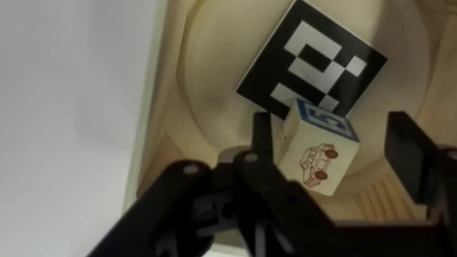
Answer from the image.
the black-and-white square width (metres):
0.05
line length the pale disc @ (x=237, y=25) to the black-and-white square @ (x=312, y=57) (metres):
0.04
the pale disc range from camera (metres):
0.18
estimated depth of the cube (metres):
0.16
